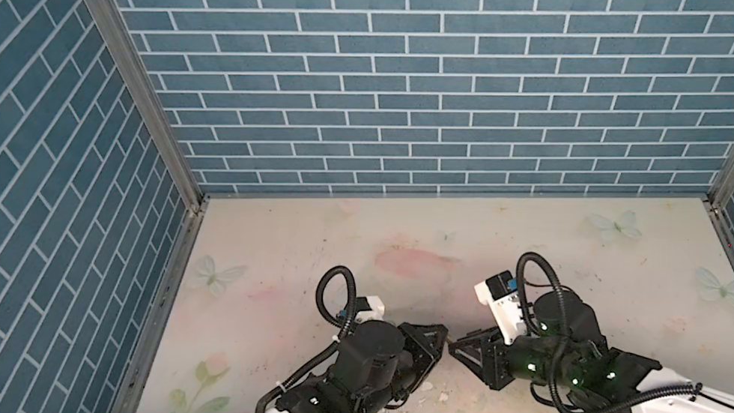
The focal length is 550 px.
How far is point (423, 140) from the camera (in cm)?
116.0
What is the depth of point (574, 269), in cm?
111.6
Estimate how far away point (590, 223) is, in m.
1.203
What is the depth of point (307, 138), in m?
1.149
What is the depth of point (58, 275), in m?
0.824
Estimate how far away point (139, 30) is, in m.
0.966
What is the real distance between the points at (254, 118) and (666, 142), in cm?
85.7
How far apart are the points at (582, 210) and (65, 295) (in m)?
0.987
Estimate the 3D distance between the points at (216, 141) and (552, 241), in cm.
73.8
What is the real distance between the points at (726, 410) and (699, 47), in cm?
72.3
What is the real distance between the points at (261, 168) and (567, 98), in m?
0.668
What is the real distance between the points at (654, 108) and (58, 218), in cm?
106.1
